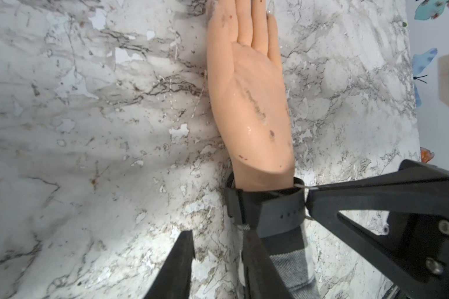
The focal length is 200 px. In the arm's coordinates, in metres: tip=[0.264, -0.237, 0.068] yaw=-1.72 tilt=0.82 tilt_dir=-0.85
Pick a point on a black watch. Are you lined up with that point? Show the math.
Black watch: pixel (263, 216)
Going straight down, the gripper lands at: (173, 211)
Error right in the picture: about 0.041 m
Error up in the picture: about 0.001 m
Picture right, in the arm's axes = (cos(yaw), sin(yaw)) = (cos(-1.72), sin(-1.72)) = (-0.149, -0.989)
Picture up, in the arm's axes = (-sin(yaw), cos(yaw)) = (0.989, -0.149)
Move = error right * picture right + error up * picture up = 0.041 * (-0.149, -0.989) + 0.001 * (0.989, -0.149) = (-0.005, -0.041) m
Goal = tip + move = (0.264, -0.237) + (-0.005, -0.041) = (0.259, -0.278) m
Length of the move = sqrt((-0.005)^2 + (-0.041)^2) = 0.041 m
Lined up (within 0.02 m)? 0.041 >= 0.02, so no
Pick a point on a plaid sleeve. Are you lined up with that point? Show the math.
Plaid sleeve: pixel (288, 249)
Going straight down, the gripper lands at: (173, 211)
Error right in the picture: about 0.063 m
Error up in the picture: about -0.022 m
Picture right, in the arm's axes = (cos(yaw), sin(yaw)) = (cos(-1.72), sin(-1.72)) = (-0.149, -0.989)
Picture up, in the arm's axes = (-sin(yaw), cos(yaw)) = (0.989, -0.149)
Move = error right * picture right + error up * picture up = 0.063 * (-0.149, -0.989) + (-0.022) * (0.989, -0.149) = (-0.031, -0.059) m
Goal = tip + move = (0.264, -0.237) + (-0.031, -0.059) = (0.233, -0.296) m
Length of the move = sqrt((-0.031)^2 + (-0.059)^2) = 0.067 m
Lined up (within 0.02 m)? 0.067 >= 0.02, so no
